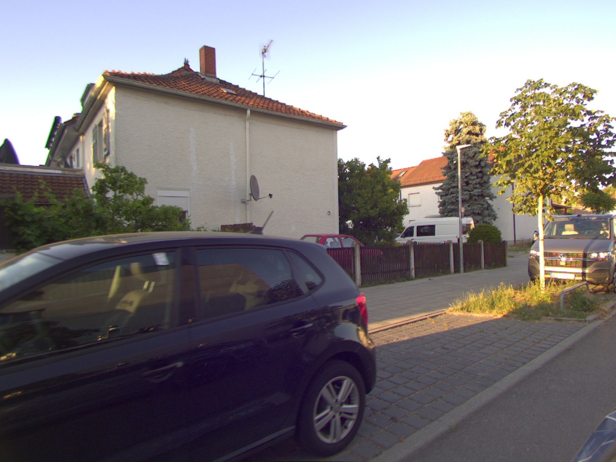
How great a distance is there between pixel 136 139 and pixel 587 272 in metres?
12.4

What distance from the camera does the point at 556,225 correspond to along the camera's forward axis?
11.4 meters

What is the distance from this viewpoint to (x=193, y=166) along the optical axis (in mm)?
12224

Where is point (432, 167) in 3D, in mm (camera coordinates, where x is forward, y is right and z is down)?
(38195, 12493, -6102)

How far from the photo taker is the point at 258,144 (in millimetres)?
13653

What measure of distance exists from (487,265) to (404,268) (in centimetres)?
612

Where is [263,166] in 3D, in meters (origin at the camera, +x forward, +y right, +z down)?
(13.76, -1.61, -2.22)

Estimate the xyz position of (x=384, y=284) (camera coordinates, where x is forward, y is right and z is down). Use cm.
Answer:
(1049, 209, 142)

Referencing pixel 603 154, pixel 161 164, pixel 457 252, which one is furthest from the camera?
pixel 457 252

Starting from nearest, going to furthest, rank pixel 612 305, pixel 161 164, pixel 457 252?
pixel 612 305, pixel 161 164, pixel 457 252

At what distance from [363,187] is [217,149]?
6.87m

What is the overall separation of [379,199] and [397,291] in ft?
25.0

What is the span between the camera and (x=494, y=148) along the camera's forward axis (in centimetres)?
762

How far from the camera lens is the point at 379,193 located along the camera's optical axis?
53.8 feet

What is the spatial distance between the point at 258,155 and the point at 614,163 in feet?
33.0

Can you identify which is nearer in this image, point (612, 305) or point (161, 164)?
point (612, 305)

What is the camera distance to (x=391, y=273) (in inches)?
447

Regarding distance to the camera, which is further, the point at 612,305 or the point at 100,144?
the point at 100,144

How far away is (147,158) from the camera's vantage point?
11351 mm

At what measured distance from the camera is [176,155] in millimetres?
11893

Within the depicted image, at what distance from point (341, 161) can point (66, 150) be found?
13.3 m

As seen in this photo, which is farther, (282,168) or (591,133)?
(282,168)

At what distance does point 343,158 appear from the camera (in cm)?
1879
